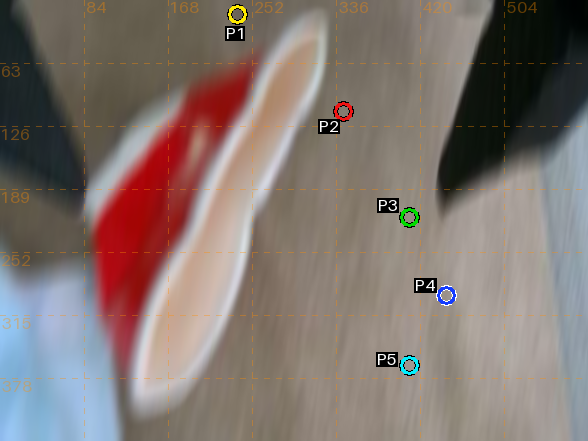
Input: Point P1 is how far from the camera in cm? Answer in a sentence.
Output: The camera sees point P1 at a depth of 27.6 centimeters.
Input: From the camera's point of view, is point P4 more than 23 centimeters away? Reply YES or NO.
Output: YES
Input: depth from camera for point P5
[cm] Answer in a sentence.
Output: The distance between the lens and point P5 is 38.3 centimeters.
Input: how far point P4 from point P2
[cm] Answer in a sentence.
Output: Point P2 lies at a distance from point P4 of about 18.1 centimeters.
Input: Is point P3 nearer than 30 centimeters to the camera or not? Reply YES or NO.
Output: NO
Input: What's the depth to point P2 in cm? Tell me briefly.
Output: The depth at point P2 is 33.4 centimeters.
